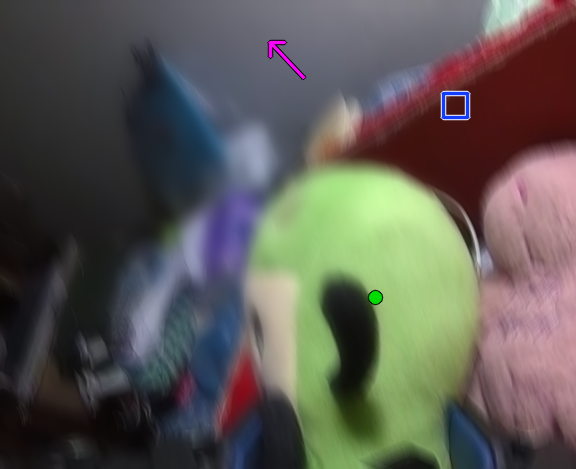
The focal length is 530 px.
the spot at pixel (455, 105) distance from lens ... 0.20 m
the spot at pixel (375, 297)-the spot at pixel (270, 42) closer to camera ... the spot at pixel (375, 297)
